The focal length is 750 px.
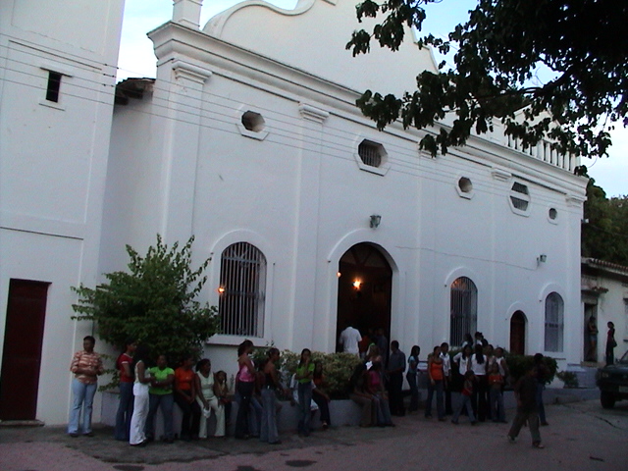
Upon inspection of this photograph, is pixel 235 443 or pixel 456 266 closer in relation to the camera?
pixel 235 443

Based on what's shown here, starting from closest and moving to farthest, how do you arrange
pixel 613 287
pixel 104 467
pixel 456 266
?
1. pixel 104 467
2. pixel 456 266
3. pixel 613 287

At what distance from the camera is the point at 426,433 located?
535 inches

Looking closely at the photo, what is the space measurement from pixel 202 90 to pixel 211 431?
635 centimetres

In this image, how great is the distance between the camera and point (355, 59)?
1730 centimetres

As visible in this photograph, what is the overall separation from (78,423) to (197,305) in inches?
110

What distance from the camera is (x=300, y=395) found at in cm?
1269

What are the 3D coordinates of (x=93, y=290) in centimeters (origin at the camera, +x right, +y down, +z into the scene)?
(-357, 90, 1216)

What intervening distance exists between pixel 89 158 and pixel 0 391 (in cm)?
399

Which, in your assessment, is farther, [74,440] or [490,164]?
[490,164]

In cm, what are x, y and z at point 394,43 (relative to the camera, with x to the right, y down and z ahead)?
(110, -261, 1021)

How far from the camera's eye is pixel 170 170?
44.7 ft

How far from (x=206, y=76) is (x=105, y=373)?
19.2 ft

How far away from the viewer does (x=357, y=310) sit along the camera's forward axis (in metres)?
18.0

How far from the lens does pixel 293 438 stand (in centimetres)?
1235

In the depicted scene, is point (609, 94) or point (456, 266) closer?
point (609, 94)

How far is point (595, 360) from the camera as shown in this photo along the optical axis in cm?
2512

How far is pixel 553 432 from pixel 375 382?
3.66 meters

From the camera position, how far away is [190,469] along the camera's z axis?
9.71 metres

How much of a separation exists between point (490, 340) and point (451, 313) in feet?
5.47

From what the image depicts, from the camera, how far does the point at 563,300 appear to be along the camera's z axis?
75.0 feet

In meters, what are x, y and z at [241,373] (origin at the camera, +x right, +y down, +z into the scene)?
(-1.15, 2.20, 11.98)

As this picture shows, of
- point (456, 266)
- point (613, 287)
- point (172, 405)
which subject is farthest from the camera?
point (613, 287)
